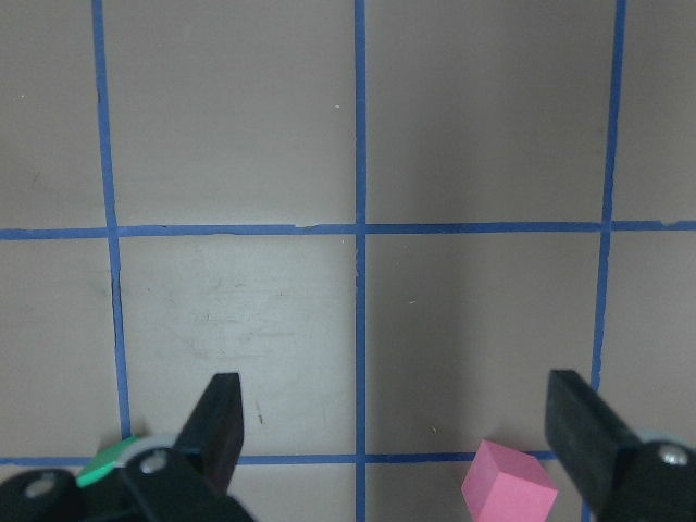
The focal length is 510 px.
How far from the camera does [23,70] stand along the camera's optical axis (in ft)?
1.523

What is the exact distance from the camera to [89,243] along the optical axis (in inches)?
19.21

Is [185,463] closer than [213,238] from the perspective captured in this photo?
Yes

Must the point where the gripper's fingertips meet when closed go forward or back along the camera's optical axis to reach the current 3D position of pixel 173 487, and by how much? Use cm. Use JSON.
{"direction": "back", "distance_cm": 6.9}

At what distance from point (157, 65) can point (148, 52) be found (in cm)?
1.4

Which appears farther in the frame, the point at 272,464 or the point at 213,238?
the point at 272,464

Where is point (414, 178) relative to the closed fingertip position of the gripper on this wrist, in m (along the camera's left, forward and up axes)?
(-0.044, 0.325, 0.115)

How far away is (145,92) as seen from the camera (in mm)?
469

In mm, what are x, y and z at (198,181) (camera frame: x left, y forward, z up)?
(150, 481, 74)

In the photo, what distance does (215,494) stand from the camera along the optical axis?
8.3 cm

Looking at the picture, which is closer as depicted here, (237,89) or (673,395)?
(237,89)

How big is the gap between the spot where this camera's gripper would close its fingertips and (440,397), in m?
0.379

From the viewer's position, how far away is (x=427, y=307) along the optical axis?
50.3 cm

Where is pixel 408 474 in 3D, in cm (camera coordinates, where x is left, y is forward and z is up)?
(-5.4, 52.8, -22.4)

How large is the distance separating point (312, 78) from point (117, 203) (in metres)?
0.219

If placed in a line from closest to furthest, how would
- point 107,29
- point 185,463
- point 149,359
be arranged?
point 185,463
point 107,29
point 149,359

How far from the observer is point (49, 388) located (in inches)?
19.99

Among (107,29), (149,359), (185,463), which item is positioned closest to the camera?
(185,463)

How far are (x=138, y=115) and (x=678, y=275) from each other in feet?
1.781

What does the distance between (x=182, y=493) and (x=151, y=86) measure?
45.9 cm

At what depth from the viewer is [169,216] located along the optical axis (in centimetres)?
48.6

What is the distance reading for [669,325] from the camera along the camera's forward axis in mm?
510

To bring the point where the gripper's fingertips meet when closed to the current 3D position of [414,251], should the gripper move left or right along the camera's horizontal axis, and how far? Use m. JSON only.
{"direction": "right", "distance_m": 0.045}

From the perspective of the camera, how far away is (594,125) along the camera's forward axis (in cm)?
48.1

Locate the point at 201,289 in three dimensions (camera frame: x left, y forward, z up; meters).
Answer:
(0.151, 0.496, -0.030)

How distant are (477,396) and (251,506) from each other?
261 mm

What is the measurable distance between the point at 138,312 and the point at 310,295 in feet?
0.555
